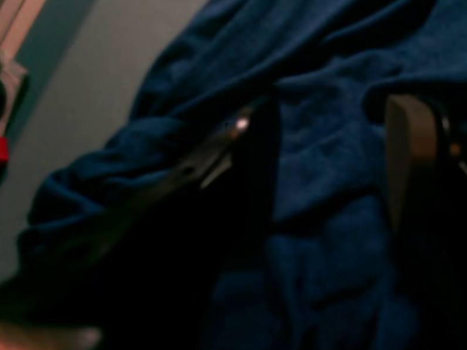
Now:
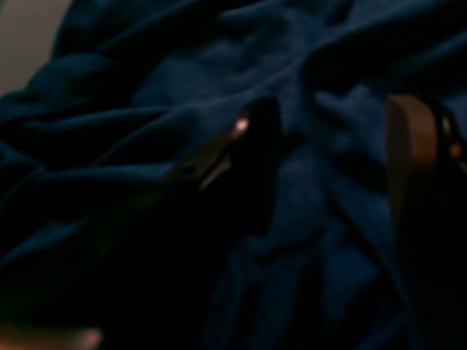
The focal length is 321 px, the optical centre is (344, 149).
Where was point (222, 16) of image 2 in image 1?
[280, 82]
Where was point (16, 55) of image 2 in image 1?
[94, 112]
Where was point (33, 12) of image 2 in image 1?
[108, 75]
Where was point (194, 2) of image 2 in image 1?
[257, 72]
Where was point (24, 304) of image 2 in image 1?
on the gripper
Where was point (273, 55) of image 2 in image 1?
[328, 118]
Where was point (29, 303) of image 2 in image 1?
on the gripper
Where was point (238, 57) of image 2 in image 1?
[296, 120]
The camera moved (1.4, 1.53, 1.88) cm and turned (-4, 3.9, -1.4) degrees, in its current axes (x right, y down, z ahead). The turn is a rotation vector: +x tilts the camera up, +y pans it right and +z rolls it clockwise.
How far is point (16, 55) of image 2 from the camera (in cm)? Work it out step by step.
Match in image 1: (94, 112)
Lens distortion: too large to triangulate
Estimated depth ≈ 23.2 cm
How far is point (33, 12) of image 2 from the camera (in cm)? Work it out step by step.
Match in image 1: (108, 75)
Lens distortion: too large to triangulate
Estimated depth ≈ 23.3 cm
